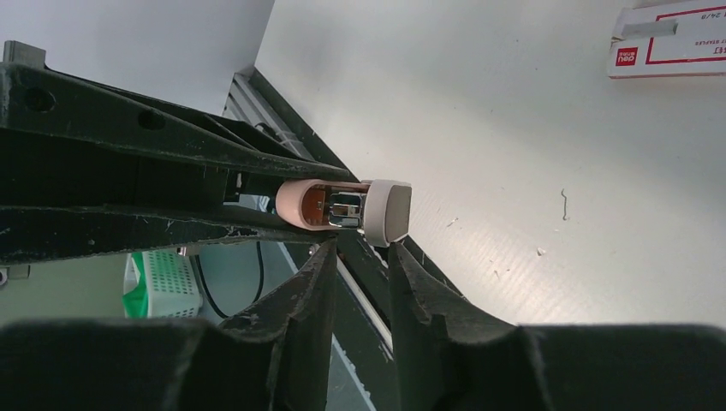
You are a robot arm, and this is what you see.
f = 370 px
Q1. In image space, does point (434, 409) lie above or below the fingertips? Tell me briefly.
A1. Point (434, 409) appears below the fingertips in the image.

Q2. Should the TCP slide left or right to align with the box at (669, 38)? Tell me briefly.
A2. Hmm, right.

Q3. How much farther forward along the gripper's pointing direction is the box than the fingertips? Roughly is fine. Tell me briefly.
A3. Something like 0.12 metres.

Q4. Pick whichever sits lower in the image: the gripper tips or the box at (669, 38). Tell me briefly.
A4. In the image, the gripper tips appear lower than the box at (669, 38).

